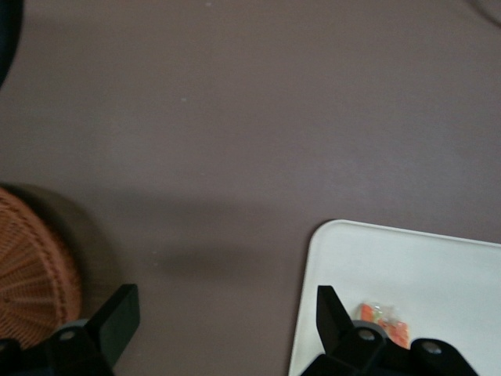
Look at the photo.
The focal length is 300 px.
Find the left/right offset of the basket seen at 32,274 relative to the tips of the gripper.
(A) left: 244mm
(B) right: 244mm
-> (A) left: 244mm
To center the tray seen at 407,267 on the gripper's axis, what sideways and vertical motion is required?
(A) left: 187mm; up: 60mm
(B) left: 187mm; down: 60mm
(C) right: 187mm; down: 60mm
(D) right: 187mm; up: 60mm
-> (C) right: 187mm; down: 60mm
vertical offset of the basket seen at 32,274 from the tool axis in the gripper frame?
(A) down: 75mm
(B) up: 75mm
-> (A) down: 75mm
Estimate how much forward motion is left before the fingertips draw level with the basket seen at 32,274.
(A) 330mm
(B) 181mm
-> (B) 181mm
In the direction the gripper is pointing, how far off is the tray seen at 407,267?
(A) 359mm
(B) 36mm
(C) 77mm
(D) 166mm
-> (D) 166mm
